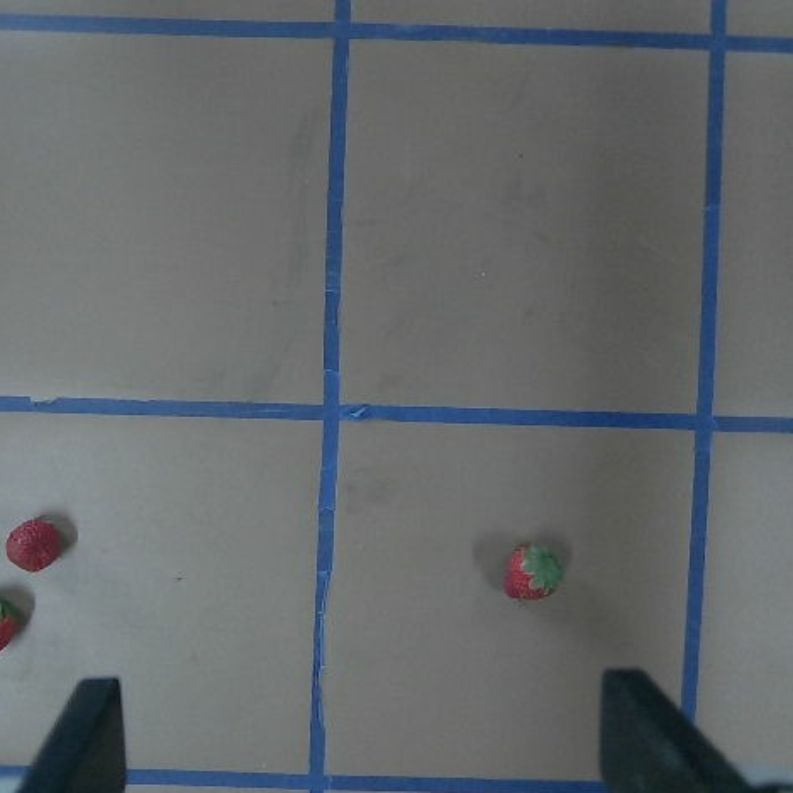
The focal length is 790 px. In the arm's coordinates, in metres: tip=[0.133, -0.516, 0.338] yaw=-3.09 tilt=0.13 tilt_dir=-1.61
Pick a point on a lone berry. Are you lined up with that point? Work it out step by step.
Lone berry: pixel (532, 571)
Where the gripper would land: (317, 516)
Error right in the image ≈ 0.128 m
Error up in the image ≈ -0.034 m
Image right, in the arm's axes = (cos(yaw), sin(yaw)) = (cos(-3.09), sin(-3.09)) = (-0.999, -0.052)
Image up, in the arm's axes = (-sin(yaw), cos(yaw)) = (0.052, -0.999)
Move = error right × image right + error up × image up = 0.128 × (-0.999, -0.052) + (-0.034) × (0.052, -0.999) = (-0.130, 0.027) m
Goal = tip + move = (0.133, -0.516) + (-0.130, 0.027) = (0.003, -0.489) m
Distance to move = √((-0.130)² + 0.027²) = 0.133 m
Lined up (within 0.02 m)? 0.133 ≥ 0.02, so no
